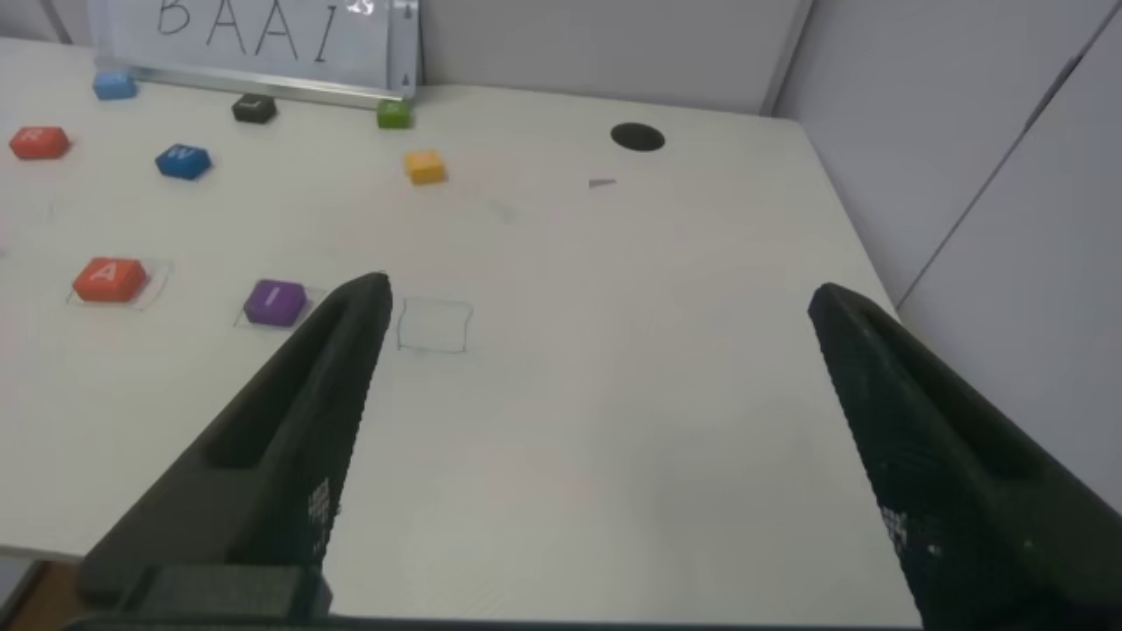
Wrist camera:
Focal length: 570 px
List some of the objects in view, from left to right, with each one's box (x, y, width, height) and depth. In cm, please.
orange letter block: [9, 126, 61, 34], 48.7 cm
orange letter block: [74, 258, 73, 45], 38.8 cm
small whiteboard: [89, 0, 330, 107], 58.9 cm
blue letter block: [93, 72, 44, 28], 56.6 cm
blue letter block: [156, 144, 56, 37], 48.8 cm
black block: [231, 95, 46, 29], 55.9 cm
purple letter block: [244, 280, 63, 46], 38.7 cm
green block: [377, 100, 33, 30], 57.2 cm
yellow block: [405, 151, 42, 35], 51.3 cm

